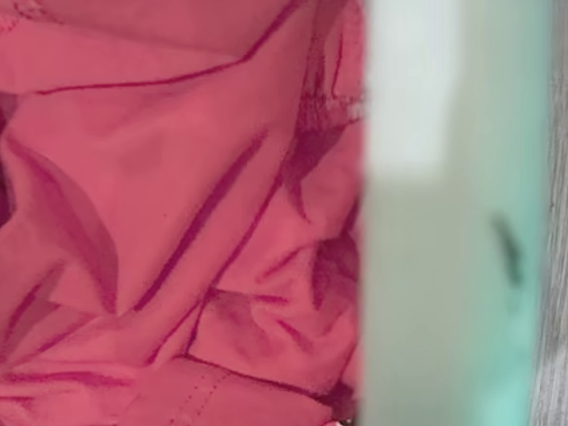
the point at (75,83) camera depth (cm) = 17.8
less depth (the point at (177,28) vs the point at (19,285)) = point at (177,28)
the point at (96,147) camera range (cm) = 18.2
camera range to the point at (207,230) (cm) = 19.0
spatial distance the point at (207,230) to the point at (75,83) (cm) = 4.8
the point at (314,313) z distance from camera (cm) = 19.2
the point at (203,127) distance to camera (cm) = 17.6
